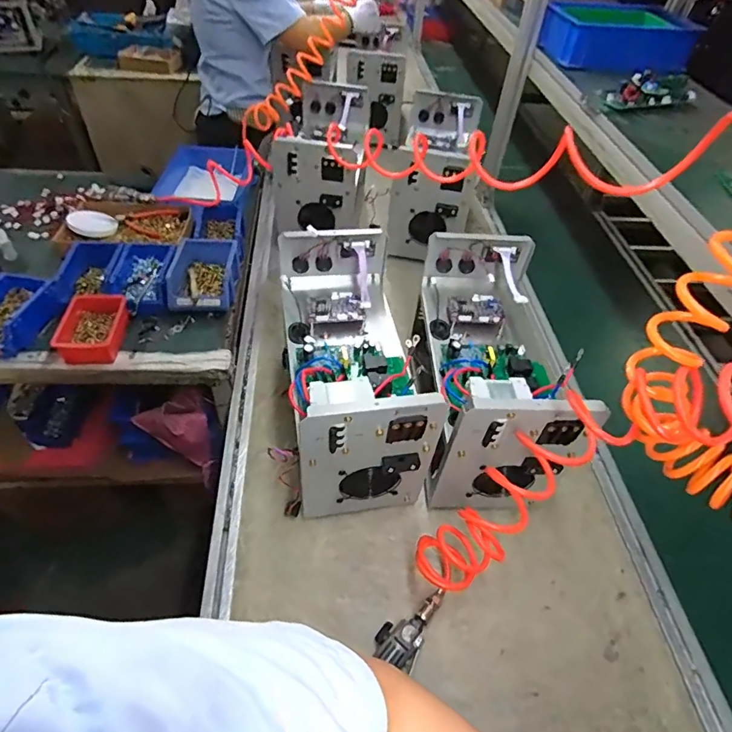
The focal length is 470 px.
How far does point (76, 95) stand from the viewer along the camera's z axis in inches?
74.16

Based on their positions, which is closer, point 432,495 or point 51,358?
point 432,495

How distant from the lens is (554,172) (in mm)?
1505

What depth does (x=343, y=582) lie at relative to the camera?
680 mm

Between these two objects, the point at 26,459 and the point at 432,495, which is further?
the point at 26,459

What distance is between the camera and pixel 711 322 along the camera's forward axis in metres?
0.434

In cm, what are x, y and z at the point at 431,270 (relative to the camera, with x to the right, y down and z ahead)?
(11.7, -17.1, 84.3)

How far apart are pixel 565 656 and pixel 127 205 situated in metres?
1.255

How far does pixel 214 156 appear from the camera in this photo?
1.362m

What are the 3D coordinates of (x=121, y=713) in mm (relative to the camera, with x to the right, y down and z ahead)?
(-79, 112, 152)

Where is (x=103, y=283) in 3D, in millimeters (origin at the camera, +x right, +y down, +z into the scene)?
(-524, -165, 945)

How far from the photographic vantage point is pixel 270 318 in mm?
1091

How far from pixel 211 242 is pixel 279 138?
26.7cm

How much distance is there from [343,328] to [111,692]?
0.645m

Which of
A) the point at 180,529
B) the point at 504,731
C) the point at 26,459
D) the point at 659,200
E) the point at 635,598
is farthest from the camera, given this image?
the point at 180,529

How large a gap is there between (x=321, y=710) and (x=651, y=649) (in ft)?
2.008

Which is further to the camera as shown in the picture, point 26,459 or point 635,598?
point 26,459

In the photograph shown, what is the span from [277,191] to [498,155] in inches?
25.21

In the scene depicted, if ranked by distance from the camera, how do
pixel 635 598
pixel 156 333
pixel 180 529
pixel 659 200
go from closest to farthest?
pixel 635 598
pixel 659 200
pixel 156 333
pixel 180 529

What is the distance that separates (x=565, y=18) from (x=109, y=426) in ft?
4.713

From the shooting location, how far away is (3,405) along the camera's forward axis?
3.855ft

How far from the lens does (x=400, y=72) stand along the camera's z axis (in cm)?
146.1

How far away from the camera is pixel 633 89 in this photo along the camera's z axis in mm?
887
